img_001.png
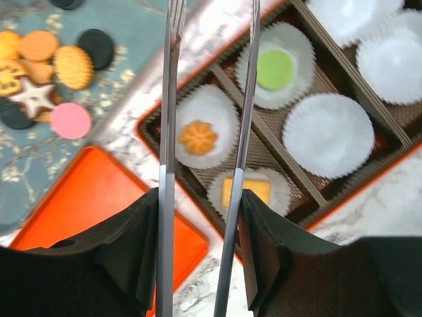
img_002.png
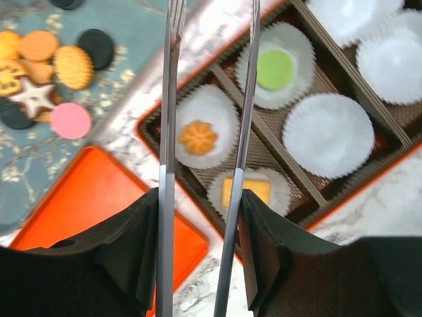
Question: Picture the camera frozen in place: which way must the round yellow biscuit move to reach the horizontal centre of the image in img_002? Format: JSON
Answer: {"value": "right"}

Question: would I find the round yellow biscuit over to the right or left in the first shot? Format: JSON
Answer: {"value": "left"}

